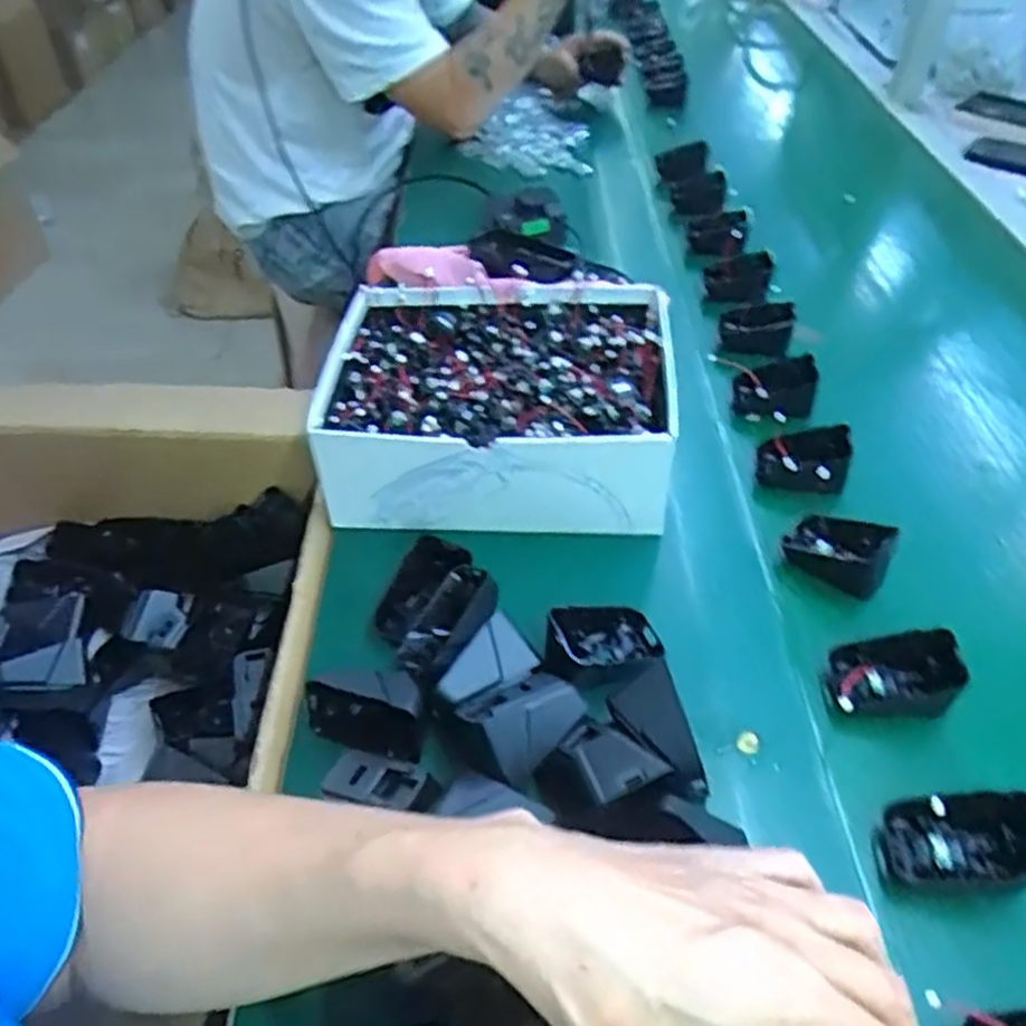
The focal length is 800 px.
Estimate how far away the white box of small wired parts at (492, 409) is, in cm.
60.3
